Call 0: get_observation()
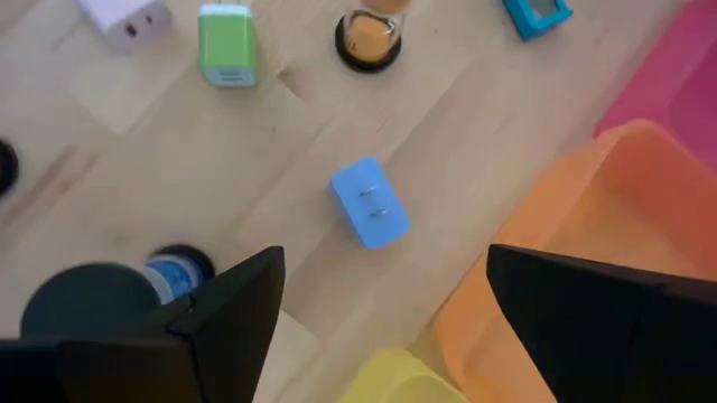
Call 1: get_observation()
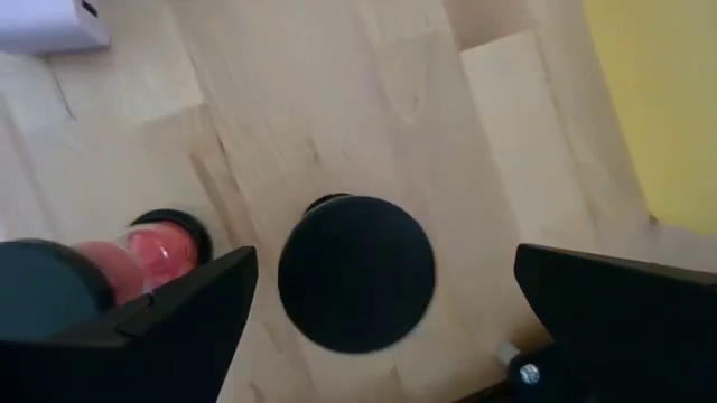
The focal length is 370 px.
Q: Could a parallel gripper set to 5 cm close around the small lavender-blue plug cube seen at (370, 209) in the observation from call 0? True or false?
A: true
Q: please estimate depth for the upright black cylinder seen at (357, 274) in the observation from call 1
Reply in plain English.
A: Around 9.9 cm.
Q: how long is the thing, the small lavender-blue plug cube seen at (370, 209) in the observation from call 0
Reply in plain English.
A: Approximately 4.7 cm.
